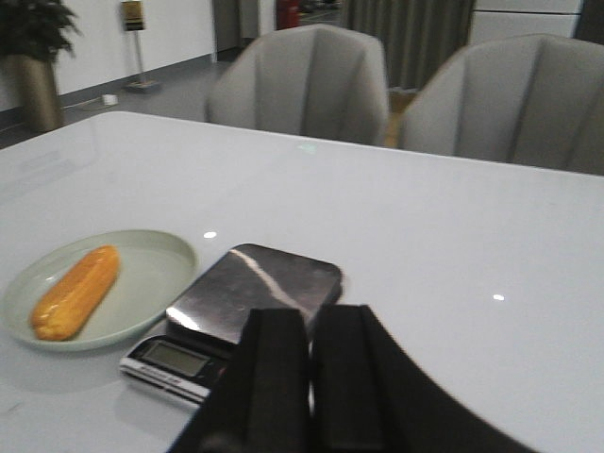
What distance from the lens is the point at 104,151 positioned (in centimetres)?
91.9

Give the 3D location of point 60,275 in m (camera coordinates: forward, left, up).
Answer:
(0.542, 0.276, -0.069)

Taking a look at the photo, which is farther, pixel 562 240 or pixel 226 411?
pixel 562 240

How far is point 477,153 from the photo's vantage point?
1093 millimetres

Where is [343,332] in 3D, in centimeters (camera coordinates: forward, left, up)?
(10.0, -0.9, -2.5)

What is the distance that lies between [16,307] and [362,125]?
0.833 m

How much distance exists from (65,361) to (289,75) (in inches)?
38.22

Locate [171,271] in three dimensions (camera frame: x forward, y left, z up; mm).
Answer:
(542, 149, -65)

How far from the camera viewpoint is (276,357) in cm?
9.0

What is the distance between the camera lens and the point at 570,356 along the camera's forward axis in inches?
16.81

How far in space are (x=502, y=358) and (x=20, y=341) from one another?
0.460 metres

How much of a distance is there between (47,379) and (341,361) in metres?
0.420

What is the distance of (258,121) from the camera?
1273mm

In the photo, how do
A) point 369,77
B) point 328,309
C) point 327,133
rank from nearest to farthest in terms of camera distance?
point 328,309, point 369,77, point 327,133

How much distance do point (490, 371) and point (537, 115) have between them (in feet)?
2.605

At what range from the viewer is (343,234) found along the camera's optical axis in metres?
0.622

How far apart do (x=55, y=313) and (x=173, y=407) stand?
0.480 feet

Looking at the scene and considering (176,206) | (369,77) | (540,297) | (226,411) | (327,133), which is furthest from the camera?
(327,133)

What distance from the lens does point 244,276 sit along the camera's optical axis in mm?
480

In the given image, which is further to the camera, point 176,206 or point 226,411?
point 176,206

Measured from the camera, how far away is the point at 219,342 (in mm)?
406

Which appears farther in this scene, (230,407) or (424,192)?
(424,192)

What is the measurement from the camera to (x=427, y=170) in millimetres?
797
